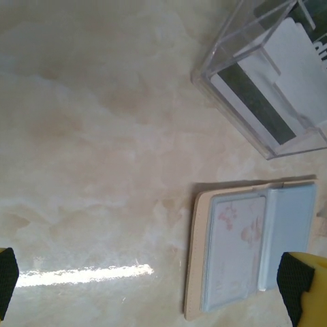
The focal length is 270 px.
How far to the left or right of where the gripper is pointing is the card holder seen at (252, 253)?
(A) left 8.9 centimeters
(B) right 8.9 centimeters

B

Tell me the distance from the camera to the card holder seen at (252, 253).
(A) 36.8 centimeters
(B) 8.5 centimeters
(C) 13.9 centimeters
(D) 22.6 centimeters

D

